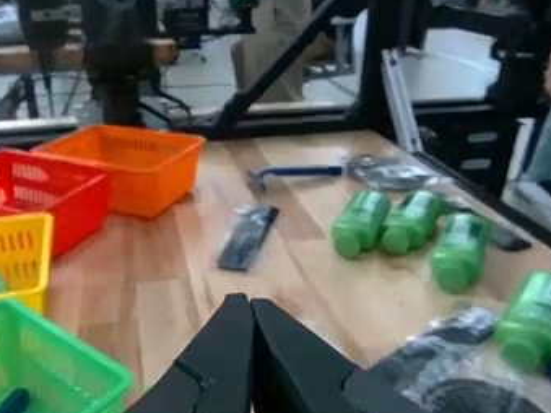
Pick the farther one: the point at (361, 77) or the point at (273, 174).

the point at (361, 77)

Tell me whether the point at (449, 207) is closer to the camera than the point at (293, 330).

nope

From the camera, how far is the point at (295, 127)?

around 34.2 inches

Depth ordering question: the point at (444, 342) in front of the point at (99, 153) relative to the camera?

yep

